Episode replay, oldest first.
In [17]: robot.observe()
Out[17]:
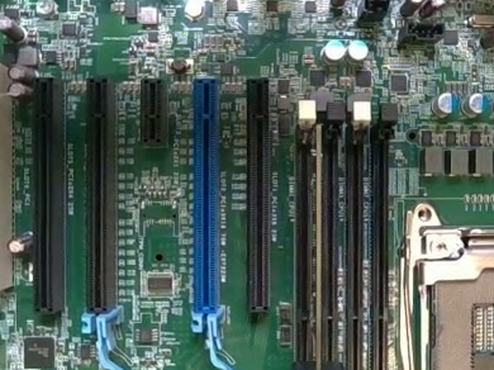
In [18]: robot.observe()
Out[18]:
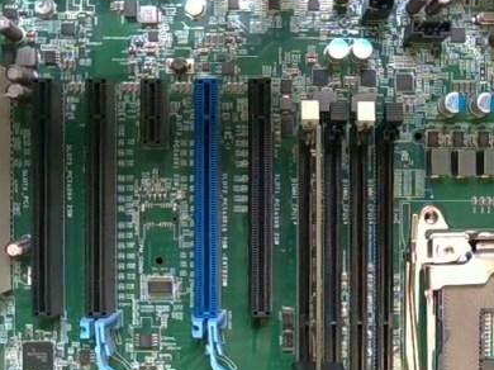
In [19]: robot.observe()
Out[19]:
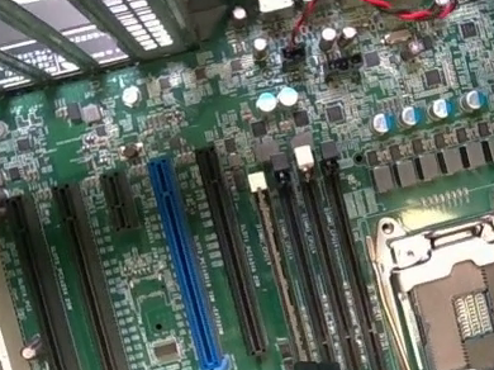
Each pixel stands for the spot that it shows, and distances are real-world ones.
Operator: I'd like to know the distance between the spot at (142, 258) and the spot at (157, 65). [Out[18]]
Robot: approximately 3.0 inches
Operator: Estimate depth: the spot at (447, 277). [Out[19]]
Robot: approximately 8.4 inches
